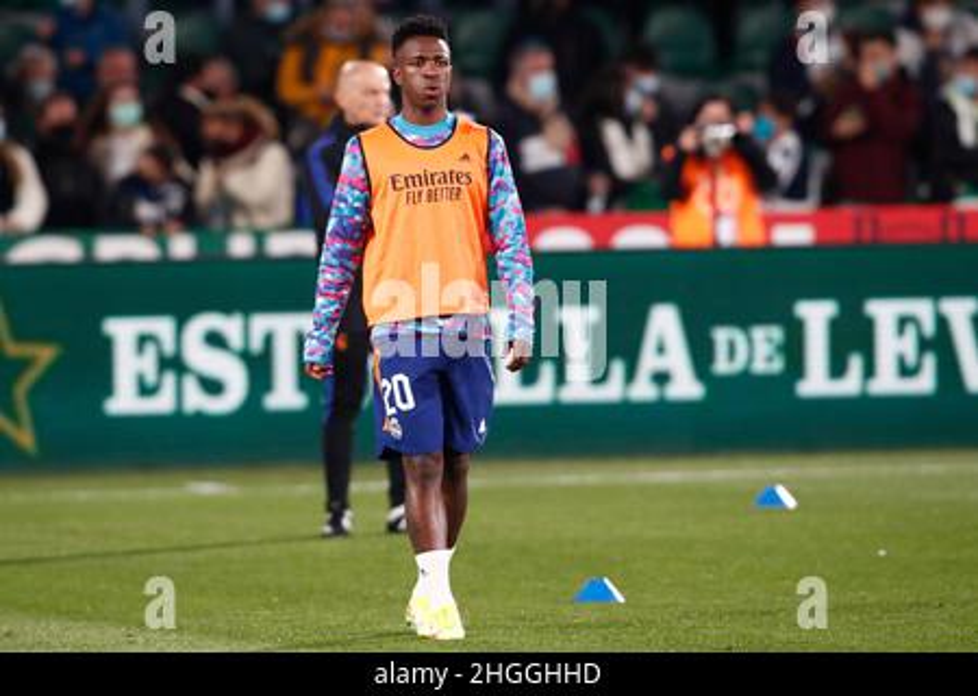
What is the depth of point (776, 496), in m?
15.656
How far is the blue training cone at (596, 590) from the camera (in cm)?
1195.3
